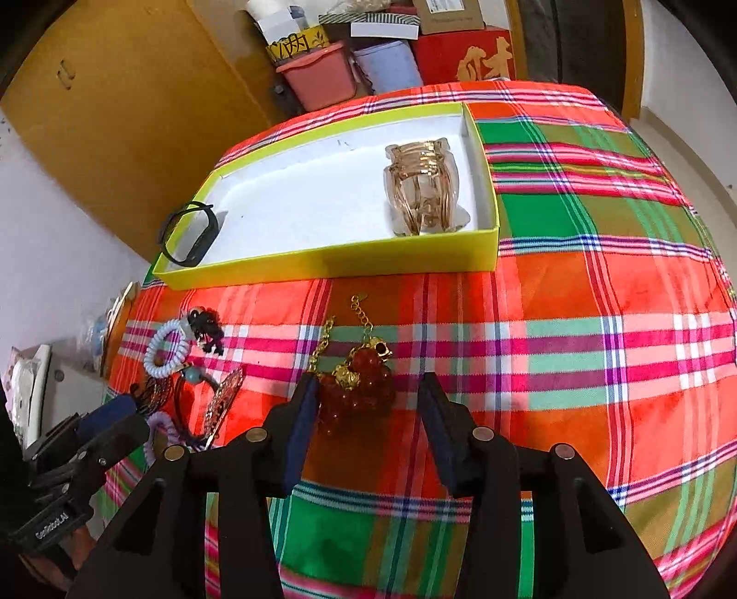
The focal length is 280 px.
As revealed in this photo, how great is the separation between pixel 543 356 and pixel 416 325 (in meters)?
0.065

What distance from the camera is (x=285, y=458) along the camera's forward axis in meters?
0.069

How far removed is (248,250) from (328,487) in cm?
18.3

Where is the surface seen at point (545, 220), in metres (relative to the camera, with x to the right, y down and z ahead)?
(0.109, -0.055, 0.142)

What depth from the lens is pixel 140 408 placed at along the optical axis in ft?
0.574

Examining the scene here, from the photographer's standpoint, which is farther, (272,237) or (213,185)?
(213,185)

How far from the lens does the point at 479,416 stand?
111mm

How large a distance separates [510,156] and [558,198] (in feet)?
0.183

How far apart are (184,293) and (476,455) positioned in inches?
10.26

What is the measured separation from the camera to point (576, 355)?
106 millimetres

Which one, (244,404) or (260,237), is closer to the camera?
(244,404)

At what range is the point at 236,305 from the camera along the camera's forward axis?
0.191 meters

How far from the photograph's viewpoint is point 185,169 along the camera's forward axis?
25.14 inches

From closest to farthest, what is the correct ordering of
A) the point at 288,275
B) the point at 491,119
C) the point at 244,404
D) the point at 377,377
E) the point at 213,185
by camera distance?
the point at 377,377, the point at 244,404, the point at 288,275, the point at 491,119, the point at 213,185

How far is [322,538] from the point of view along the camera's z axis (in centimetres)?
10.3

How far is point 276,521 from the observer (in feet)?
0.371

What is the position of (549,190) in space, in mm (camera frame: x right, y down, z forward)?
(124, -81, 151)
